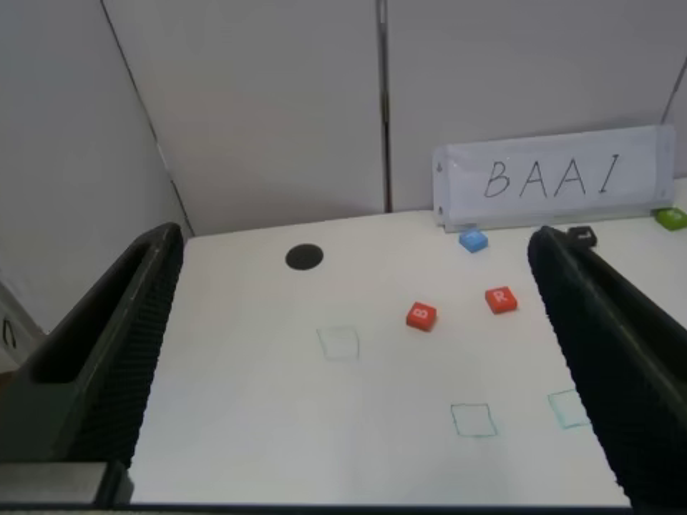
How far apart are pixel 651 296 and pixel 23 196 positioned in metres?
0.742

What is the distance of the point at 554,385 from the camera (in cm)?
52.9

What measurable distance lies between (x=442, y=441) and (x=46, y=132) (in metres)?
0.533

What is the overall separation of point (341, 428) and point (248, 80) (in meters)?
0.457

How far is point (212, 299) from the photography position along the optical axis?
663 millimetres

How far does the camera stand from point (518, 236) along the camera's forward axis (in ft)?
2.316

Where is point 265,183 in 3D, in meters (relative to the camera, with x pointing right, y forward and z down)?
(-0.125, 0.731, -0.117)

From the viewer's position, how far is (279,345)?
1.954 ft

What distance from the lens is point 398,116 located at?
66.3 centimetres

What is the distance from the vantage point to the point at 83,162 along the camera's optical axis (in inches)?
20.89

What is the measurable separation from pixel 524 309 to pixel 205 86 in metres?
0.515

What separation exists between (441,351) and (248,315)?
26.2cm

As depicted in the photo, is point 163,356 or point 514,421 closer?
point 514,421

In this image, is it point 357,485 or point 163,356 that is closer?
point 357,485

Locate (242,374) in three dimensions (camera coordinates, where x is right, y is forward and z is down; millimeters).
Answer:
(-126, 568, 145)

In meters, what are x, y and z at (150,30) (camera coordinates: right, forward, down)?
(-0.241, 0.561, -0.284)

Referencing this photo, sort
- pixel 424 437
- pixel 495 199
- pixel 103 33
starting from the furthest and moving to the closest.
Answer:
pixel 495 199
pixel 103 33
pixel 424 437

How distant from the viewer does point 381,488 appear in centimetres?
46.0

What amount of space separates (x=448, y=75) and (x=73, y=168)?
488 millimetres

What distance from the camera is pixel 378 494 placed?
45.6 centimetres

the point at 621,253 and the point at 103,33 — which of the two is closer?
the point at 103,33

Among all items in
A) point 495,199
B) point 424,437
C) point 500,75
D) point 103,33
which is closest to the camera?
point 424,437

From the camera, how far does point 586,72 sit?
2.107 feet
